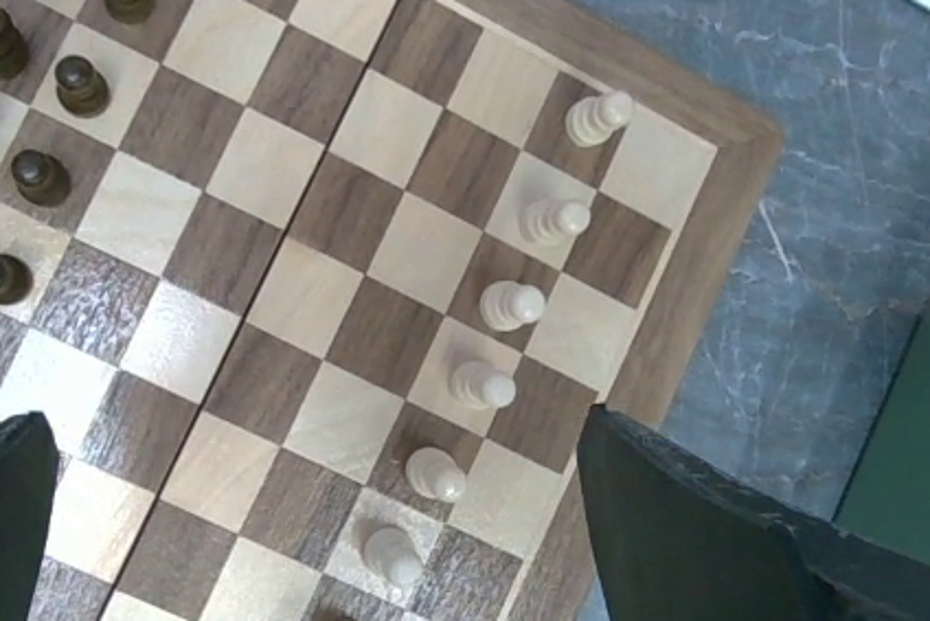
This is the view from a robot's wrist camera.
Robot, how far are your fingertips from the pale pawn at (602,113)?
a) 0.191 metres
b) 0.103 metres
a)
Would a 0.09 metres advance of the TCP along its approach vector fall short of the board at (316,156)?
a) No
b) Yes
b)
